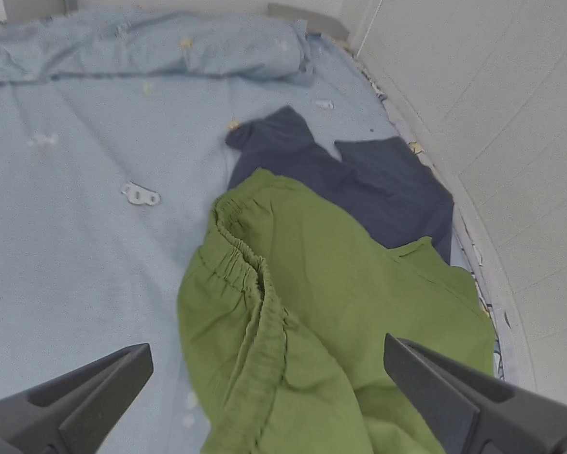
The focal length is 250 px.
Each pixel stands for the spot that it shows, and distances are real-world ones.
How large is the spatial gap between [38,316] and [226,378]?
20.9cm

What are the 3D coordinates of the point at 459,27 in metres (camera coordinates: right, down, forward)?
(0.400, -0.433, 0.396)

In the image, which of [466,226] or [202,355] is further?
[466,226]

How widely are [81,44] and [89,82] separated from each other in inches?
5.04

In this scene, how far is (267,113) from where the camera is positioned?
1.462 feet

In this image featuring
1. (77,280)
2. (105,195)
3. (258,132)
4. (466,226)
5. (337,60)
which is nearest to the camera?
(77,280)

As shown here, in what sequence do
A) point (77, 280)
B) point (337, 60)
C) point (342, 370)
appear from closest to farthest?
point (342, 370), point (77, 280), point (337, 60)

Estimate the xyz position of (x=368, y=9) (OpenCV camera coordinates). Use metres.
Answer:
(0.338, -0.813, 0.738)

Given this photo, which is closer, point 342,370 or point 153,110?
point 342,370

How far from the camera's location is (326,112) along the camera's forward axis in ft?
1.653

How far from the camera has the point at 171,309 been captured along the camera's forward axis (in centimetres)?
23.2

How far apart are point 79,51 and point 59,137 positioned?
0.901 feet

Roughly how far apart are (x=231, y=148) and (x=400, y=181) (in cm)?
31.1

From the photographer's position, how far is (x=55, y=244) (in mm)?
220

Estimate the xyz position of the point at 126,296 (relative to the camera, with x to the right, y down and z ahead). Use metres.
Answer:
(-0.160, 0.072, 0.223)

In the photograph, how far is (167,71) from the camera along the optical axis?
44.9 centimetres

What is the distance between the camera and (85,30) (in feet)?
1.310

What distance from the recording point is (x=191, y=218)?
0.956 feet

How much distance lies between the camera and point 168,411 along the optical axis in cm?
18.1

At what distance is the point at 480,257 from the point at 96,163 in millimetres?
641

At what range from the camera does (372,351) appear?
19.6 centimetres

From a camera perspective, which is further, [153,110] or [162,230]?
[153,110]

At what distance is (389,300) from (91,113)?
1.715 feet
